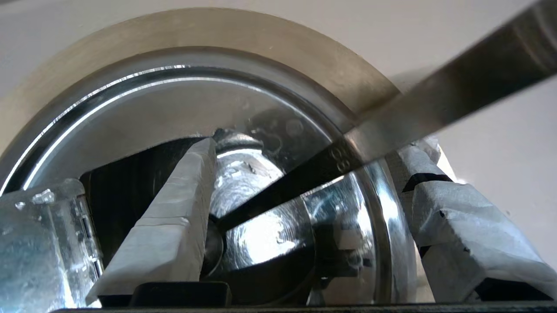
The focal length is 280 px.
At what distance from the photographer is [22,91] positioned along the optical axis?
0.16 m

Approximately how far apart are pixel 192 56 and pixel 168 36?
0.02 metres

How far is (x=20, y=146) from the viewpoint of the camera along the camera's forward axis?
15.6cm

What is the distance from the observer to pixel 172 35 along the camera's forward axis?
0.16 metres

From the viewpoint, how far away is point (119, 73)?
156 millimetres

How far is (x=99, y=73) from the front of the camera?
0.16 meters

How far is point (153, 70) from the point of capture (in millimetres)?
156

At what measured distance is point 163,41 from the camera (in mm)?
161

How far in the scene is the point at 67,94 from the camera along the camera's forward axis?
157mm

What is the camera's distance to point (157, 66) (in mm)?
157

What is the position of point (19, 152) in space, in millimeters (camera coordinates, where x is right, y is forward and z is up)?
(-143, 155, 2)

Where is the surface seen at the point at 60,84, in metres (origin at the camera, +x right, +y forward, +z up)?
(-0.124, 0.160, 0.041)

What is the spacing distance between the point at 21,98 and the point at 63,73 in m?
0.03

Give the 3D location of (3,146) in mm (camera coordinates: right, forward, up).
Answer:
(-153, 157, 5)
